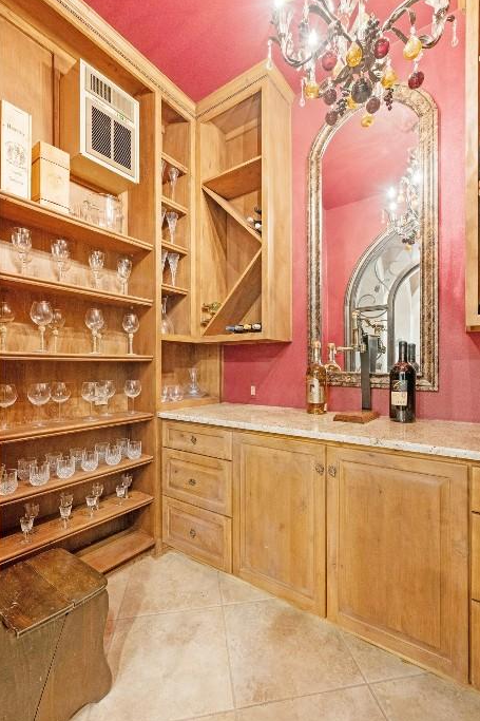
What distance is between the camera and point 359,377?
7.03ft

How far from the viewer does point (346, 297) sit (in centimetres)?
219

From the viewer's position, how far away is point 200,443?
2.11m

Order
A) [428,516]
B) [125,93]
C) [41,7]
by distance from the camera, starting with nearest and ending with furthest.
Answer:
[428,516] < [41,7] < [125,93]

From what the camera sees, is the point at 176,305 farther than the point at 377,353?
Yes

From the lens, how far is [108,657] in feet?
4.95

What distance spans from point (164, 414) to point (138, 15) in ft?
7.30

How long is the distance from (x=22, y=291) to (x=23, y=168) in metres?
0.60

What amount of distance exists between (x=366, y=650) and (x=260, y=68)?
321 cm

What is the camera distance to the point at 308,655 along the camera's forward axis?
58.7 inches

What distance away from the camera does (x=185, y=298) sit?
2620mm

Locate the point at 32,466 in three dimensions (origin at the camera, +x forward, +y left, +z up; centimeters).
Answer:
(178, 102, -52)

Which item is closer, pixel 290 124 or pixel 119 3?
pixel 119 3

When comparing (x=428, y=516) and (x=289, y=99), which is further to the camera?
(x=289, y=99)

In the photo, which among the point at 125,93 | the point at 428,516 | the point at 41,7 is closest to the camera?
the point at 428,516

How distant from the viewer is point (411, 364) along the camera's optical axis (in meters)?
1.91

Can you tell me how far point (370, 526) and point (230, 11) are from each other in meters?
2.66

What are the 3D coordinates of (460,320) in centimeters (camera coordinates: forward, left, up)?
(181, -115, 21)

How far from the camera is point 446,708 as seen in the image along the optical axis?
124 centimetres

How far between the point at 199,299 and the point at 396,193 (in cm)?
143

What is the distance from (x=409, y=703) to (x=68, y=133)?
304 cm

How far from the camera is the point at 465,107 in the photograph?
5.39 feet

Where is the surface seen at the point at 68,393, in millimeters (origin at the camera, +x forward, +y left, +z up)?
(2053, 977, -187)
